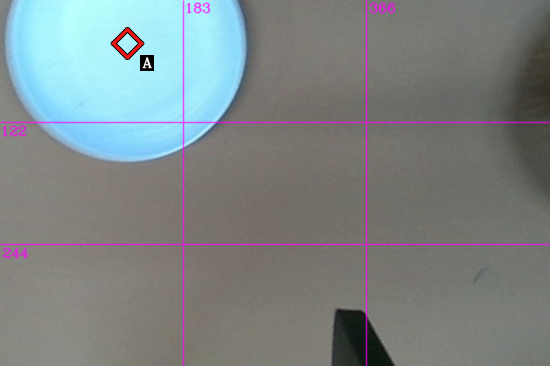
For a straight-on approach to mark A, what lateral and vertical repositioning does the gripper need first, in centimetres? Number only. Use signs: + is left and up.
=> (5.0, 9.6)
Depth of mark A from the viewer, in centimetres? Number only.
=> 52.6
